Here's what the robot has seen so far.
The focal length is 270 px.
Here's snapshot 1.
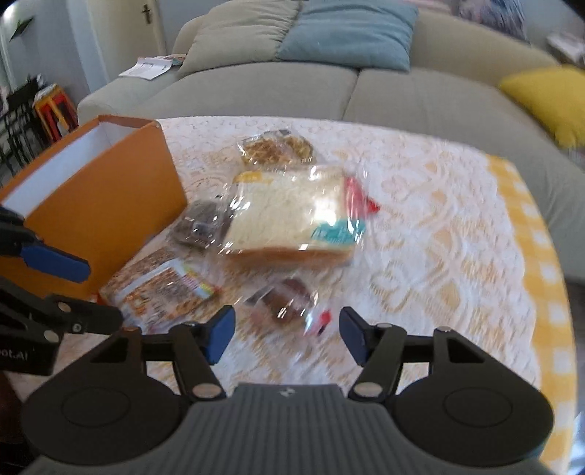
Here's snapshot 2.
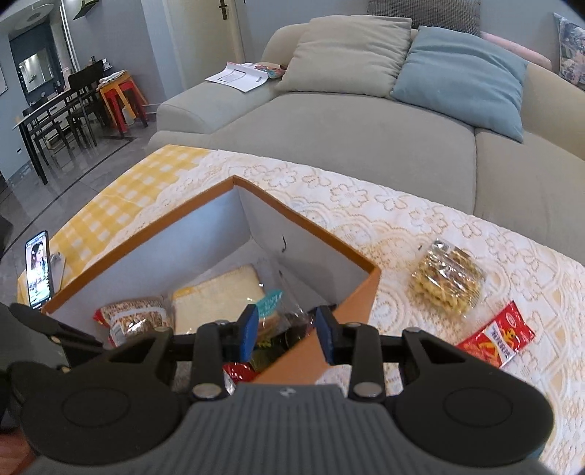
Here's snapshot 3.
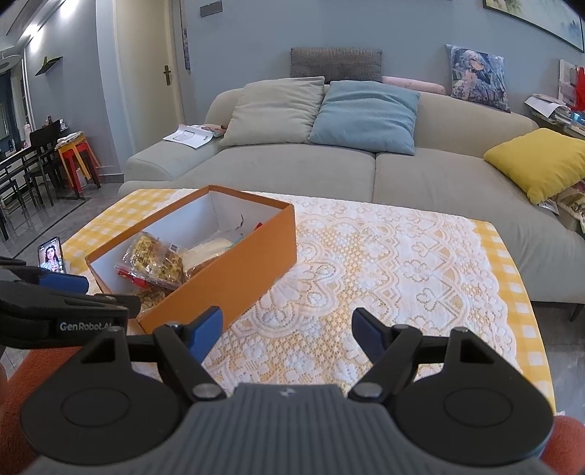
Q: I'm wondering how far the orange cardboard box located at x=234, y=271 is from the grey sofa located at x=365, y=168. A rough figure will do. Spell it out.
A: seventy centimetres
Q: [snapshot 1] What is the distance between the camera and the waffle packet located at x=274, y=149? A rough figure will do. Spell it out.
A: thirty-three centimetres
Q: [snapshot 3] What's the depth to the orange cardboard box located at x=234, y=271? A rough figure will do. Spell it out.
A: thirty-five centimetres
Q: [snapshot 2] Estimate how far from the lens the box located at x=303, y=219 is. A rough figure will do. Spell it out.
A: twenty-five centimetres
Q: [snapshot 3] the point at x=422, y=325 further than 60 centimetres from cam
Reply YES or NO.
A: NO
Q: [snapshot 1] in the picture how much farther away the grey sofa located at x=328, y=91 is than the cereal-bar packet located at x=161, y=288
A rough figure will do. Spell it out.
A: thirty-seven centimetres
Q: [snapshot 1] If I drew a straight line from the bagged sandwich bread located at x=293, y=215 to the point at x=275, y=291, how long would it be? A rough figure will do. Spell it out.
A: seven centimetres
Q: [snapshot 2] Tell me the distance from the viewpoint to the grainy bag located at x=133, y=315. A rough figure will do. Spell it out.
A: twenty-six centimetres
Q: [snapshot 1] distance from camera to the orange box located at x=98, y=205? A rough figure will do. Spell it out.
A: twenty-one centimetres
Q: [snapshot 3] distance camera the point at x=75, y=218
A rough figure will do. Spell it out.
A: one hundred seventy-four centimetres
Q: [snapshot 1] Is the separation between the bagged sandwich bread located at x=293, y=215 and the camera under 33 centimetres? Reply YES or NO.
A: YES
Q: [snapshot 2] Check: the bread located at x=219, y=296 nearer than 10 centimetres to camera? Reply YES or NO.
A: NO
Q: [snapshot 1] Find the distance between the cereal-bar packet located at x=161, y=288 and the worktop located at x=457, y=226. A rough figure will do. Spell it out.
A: thirty centimetres
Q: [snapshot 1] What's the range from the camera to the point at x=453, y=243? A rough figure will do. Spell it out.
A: twenty-four centimetres
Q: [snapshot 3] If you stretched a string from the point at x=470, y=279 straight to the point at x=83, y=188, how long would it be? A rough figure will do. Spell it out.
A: three hundred twelve centimetres
